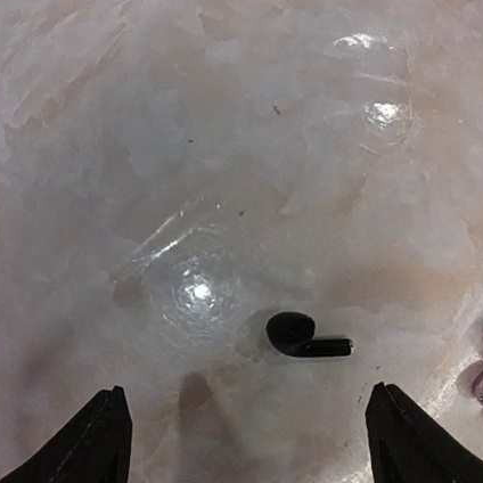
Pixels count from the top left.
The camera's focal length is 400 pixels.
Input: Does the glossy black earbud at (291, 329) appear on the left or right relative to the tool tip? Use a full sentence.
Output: To center on the glossy black earbud at (291, 329), the arm must translate right.
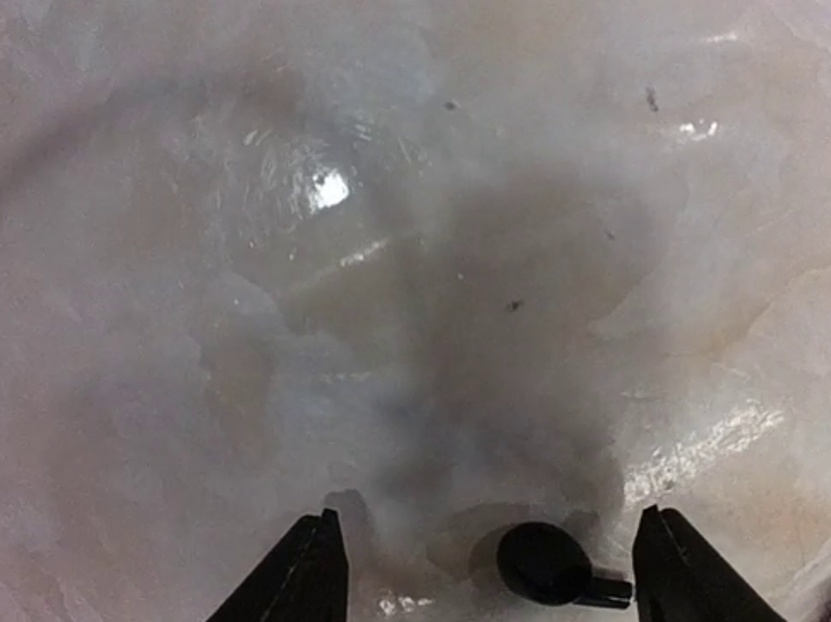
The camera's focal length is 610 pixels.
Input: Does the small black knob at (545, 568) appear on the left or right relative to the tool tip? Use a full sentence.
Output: To center on the small black knob at (545, 568), the arm must translate right.
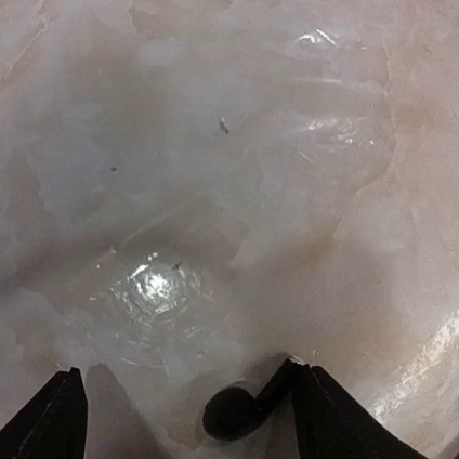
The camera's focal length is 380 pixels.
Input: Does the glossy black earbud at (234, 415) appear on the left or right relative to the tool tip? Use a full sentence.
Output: To center on the glossy black earbud at (234, 415), the arm must translate right.
